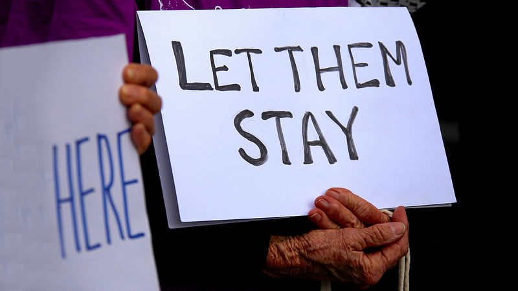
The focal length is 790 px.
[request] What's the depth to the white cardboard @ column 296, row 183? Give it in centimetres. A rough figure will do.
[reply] Maybe 82 centimetres.
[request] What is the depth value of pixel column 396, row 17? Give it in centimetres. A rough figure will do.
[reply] The depth is 93 centimetres.
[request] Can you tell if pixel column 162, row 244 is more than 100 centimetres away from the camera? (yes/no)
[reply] no
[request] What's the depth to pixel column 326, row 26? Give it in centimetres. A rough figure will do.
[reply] I'd say 89 centimetres.
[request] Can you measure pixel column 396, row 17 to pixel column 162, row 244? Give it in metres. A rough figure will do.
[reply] approx 0.38 metres
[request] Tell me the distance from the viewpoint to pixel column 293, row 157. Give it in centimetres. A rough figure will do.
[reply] It's roughly 82 centimetres from the lens.
